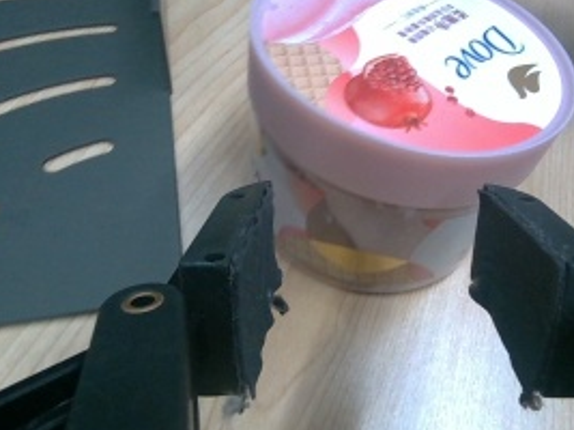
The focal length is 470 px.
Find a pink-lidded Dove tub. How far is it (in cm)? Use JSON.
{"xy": [413, 78], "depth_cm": 12.4}
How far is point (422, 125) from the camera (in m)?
0.12
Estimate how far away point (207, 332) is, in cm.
7.5
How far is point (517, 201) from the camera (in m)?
0.09
